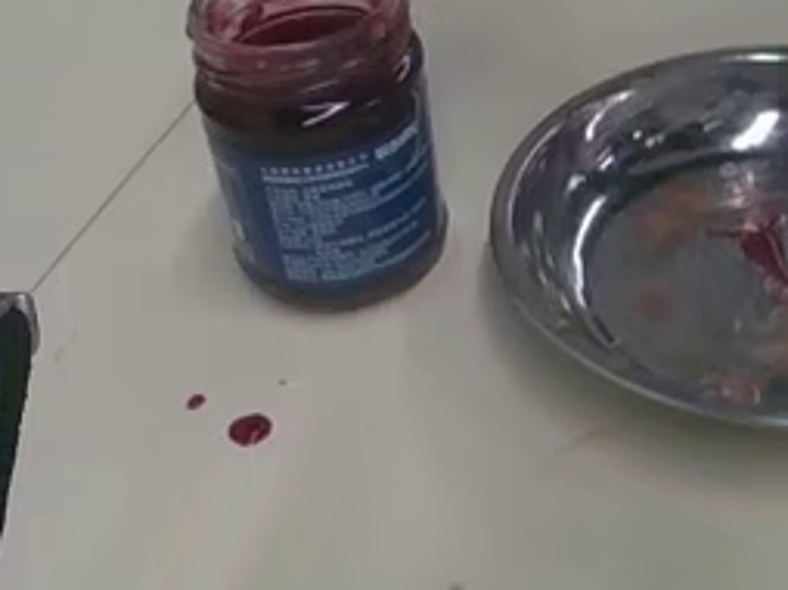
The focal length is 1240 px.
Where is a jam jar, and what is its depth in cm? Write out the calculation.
Pixel: (305, 51)
Edge pixels: (213, 151), (426, 107)
Size in the image = √((426 - 213)² + (151 - 107)²) = 217 px
Actual size ≈ 5.2 cm
Distance = focal length × actual size / size in the image = 1240 × 5.2 / 217 = 29.7 cm
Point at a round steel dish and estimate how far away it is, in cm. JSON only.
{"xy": [711, 222], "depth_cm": 32.0}
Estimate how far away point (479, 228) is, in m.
0.339
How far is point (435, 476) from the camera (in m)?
0.276
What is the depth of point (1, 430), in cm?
9.3
